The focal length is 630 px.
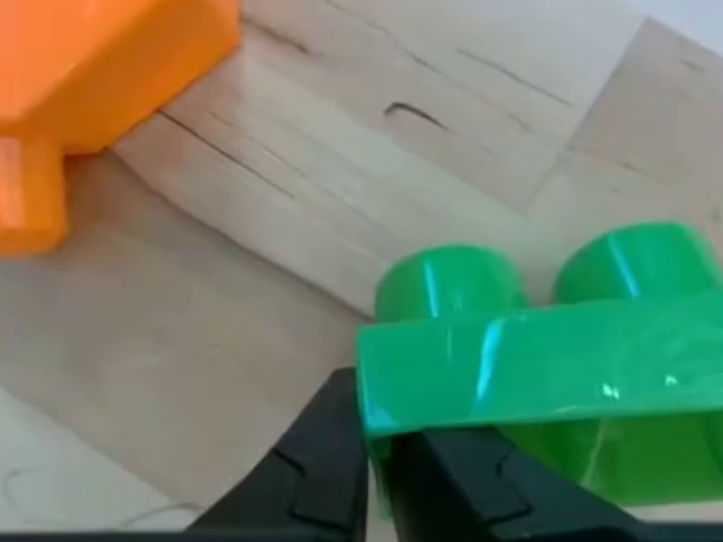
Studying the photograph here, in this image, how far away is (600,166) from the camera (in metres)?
0.122

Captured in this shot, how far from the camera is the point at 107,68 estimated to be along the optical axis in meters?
0.102

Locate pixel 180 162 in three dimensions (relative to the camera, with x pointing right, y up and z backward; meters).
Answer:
(-0.037, 0.022, -0.127)

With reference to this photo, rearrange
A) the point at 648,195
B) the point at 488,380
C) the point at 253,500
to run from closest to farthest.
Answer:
the point at 253,500 → the point at 488,380 → the point at 648,195

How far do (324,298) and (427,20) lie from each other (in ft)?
0.188

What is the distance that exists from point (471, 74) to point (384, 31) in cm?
1.9

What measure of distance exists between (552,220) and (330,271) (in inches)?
1.73

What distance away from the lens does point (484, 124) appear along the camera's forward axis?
123 mm

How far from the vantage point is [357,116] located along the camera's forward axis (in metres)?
0.125

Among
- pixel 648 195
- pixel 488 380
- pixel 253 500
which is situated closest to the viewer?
pixel 253 500

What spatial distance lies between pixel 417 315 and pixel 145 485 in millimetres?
72

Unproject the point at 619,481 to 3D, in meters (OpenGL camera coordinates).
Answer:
(0.041, -0.034, -0.101)

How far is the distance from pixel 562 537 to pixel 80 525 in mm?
121

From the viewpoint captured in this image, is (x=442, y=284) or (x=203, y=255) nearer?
(x=442, y=284)

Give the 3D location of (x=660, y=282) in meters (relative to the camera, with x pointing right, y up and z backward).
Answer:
(0.047, -0.002, -0.101)

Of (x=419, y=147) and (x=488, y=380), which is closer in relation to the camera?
(x=488, y=380)

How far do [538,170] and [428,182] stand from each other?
21 millimetres

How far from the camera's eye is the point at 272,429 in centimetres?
12.8

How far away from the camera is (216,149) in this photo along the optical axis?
0.417 feet

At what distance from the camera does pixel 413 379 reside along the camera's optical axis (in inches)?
3.47

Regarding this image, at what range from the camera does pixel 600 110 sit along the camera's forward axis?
12.2 centimetres

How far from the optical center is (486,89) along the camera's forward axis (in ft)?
0.404
